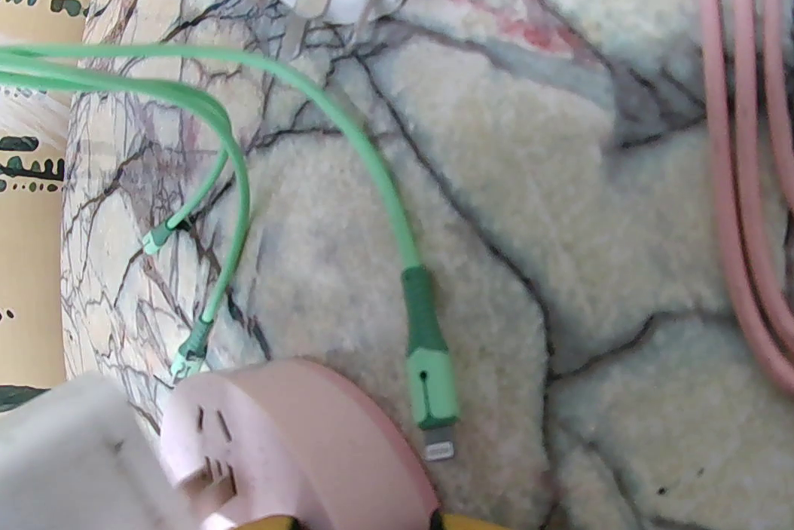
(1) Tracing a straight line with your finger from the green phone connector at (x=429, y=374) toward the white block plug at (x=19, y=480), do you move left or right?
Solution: left
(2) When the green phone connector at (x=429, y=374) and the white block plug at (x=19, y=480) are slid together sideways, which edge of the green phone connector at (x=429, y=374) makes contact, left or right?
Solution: left
